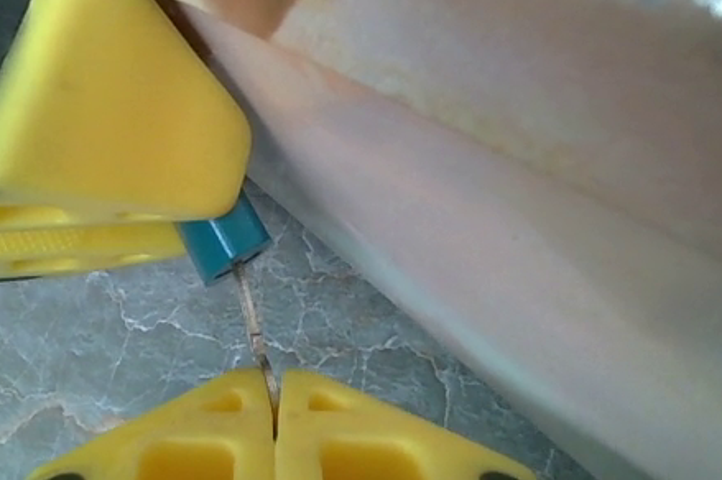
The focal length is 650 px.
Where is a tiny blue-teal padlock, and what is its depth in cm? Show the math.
Pixel: (224, 242)
Endpoints: (190, 256), (258, 219)
Apparent size = √((258 - 190)² + (256 - 219)²) = 77 px
Actual size ≈ 1.2 cm
Depth = focal length · actual size / apparent size = 650 · 1.2 / 77 = 10.1 cm
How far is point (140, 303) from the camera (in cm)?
20.2
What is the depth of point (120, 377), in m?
0.191
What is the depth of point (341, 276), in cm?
18.0
